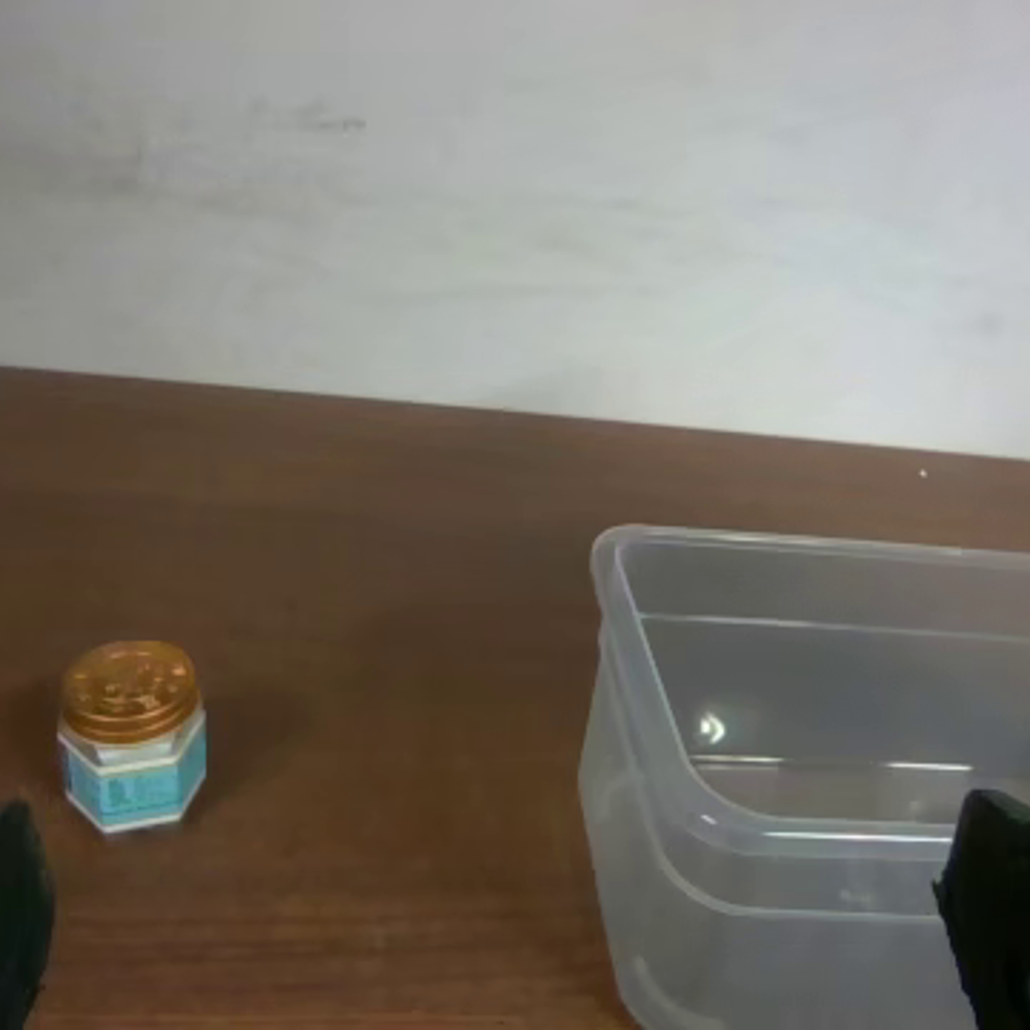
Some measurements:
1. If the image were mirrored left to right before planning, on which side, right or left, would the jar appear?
right
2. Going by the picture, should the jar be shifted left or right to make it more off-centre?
left
